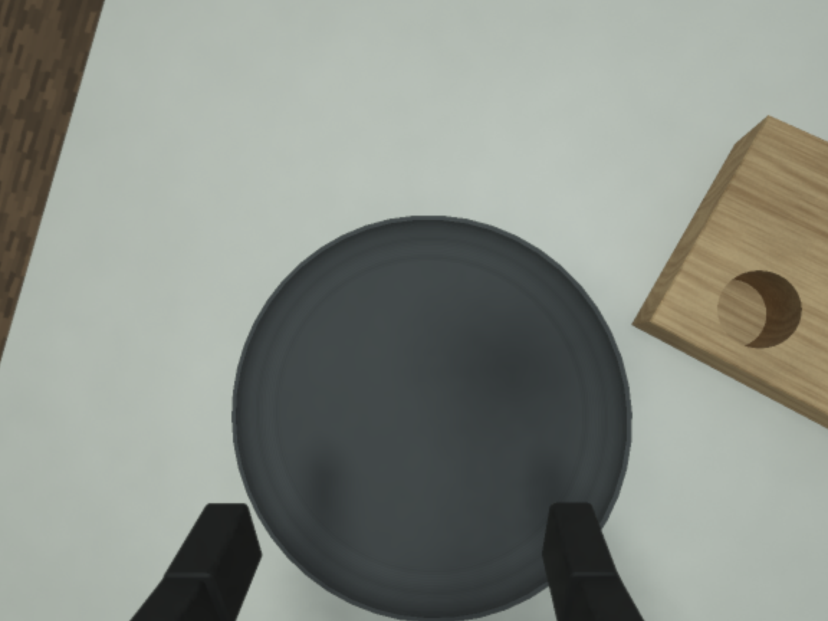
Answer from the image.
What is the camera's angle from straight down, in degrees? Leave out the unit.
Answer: 12
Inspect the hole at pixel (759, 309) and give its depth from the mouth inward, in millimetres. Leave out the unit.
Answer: 17
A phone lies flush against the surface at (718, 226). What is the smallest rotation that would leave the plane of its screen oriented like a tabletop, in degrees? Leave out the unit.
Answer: 0
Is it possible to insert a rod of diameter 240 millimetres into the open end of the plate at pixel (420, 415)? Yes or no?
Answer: No.
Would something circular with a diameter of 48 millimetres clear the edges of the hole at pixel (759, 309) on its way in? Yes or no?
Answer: No.
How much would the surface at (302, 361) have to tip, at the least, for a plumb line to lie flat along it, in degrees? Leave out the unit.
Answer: 90
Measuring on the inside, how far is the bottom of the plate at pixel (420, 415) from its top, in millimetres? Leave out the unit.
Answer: 9
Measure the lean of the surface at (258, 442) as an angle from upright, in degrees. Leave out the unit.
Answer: 61
